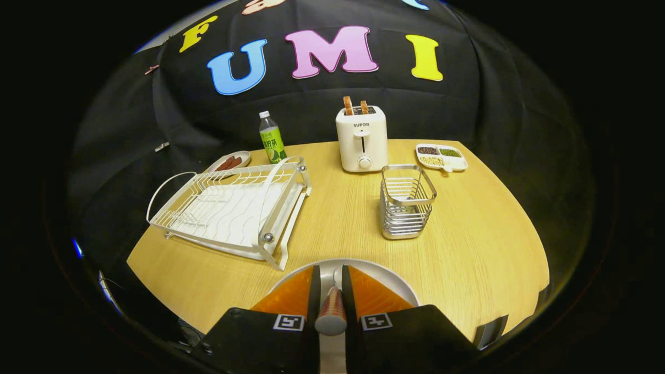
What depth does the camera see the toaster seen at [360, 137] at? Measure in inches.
15.4
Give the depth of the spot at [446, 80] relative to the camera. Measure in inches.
21.0
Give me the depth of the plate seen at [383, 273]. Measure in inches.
8.4
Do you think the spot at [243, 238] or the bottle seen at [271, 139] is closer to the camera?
spot at [243, 238]
